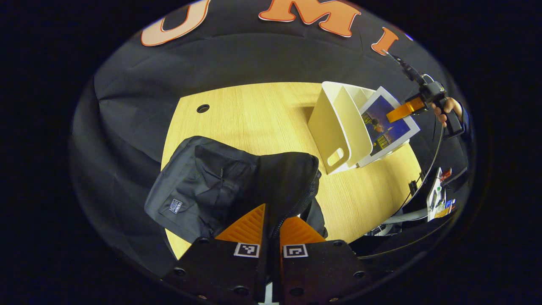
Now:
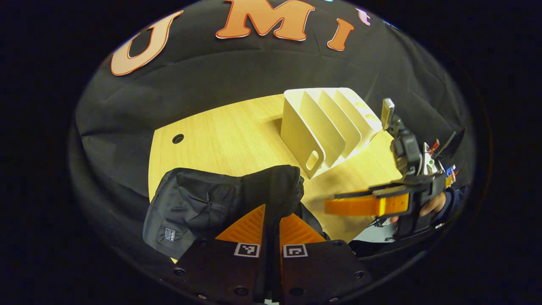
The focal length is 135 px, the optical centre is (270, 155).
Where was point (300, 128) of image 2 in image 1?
[331, 122]
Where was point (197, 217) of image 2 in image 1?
[207, 192]
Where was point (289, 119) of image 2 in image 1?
[321, 110]
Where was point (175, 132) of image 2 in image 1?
[201, 102]
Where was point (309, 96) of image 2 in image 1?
[346, 92]
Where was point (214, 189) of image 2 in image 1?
[230, 165]
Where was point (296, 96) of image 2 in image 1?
[333, 89]
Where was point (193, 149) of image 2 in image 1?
[216, 121]
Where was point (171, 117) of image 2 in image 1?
[200, 87]
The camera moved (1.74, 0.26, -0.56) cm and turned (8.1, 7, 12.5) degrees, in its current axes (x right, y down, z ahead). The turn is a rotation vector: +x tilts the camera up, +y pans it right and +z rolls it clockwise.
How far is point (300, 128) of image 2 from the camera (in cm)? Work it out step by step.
In image 1: (331, 122)
Lens distortion: too large to triangulate
Depth ≈ 34.6 cm
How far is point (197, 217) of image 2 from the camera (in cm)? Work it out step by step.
In image 1: (207, 192)
Lens distortion: too large to triangulate
Depth ≈ 24.1 cm
